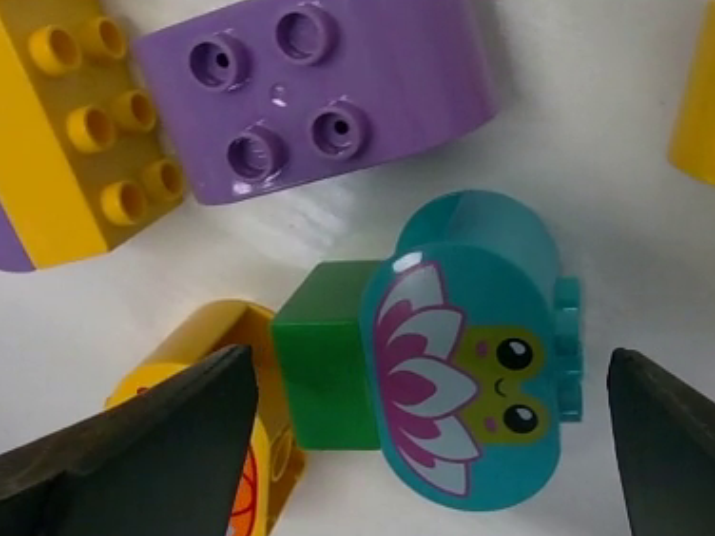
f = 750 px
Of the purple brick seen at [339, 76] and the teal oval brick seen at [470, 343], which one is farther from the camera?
I think the teal oval brick.
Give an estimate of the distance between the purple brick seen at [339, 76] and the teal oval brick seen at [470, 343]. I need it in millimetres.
Around 55 millimetres.
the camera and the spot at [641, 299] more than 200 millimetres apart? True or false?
false
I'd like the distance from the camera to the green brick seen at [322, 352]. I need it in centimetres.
15 centimetres or so.
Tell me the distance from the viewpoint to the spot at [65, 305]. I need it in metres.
Looks like 0.21 metres.
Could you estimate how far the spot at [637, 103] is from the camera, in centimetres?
14 centimetres from the camera.
